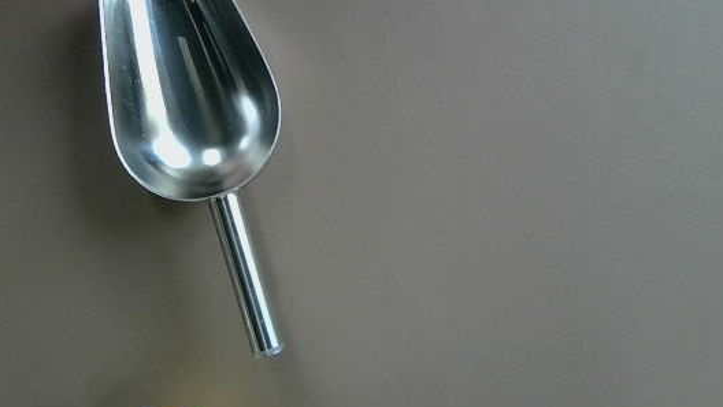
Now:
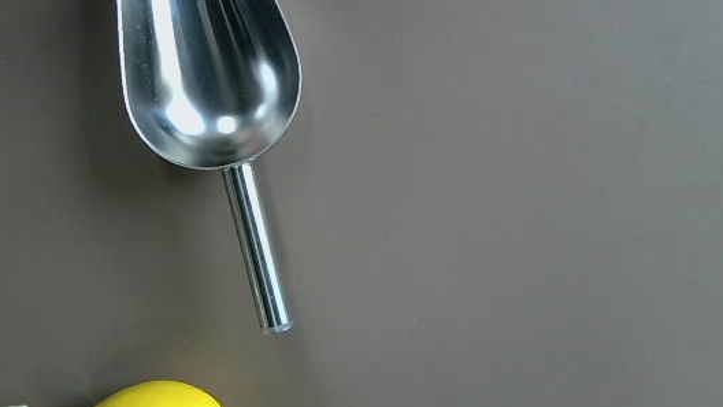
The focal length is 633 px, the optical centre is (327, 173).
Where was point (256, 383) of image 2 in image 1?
[252, 406]
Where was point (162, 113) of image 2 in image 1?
[149, 148]
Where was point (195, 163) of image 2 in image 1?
[182, 195]
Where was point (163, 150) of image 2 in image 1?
[151, 184]
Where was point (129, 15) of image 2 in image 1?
[114, 57]
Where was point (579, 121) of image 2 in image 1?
[551, 137]
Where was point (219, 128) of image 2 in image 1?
[205, 160]
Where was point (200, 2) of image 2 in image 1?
[181, 40]
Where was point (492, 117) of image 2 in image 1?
[467, 137]
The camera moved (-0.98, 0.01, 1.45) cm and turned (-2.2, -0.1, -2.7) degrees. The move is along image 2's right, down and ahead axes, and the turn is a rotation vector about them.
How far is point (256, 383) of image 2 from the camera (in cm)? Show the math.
In image 1: (252, 406)
Lens distortion: small
With the camera's turn undone = (252, 406) rotated by (2.2, 0.1, 2.7) degrees = (244, 375)
Shift in x = 244 - 256 = -12 px
Pixels from centre = 244 - 327 = -83 px
Depth = (focal length * move right - pixels from centre * move ahead) / shift = (633 * (-0.98) - (-83) * 1.45) / (-12) = (-620.34 - (-120.35)) / (-12) = -499.99 / (-12) = 41.7 cm
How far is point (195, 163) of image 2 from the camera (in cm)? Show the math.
In image 1: (182, 195)
Lens distortion: small
With the camera's turn undone = (182, 195) rotated by (2.2, 0.1, 2.7) degrees = (183, 164)
Shift in x = 183 - 195 = -12 px
Pixels from centre = 183 - 327 = -144 px
Depth = (focal length * move right - pixels from centre * move ahead) / shift = (633 * (-0.98) - (-144) * 1.45) / (-12) = (-620.34 - (-208.8)) / (-12) = -411.54 / (-12) = 34.3 cm
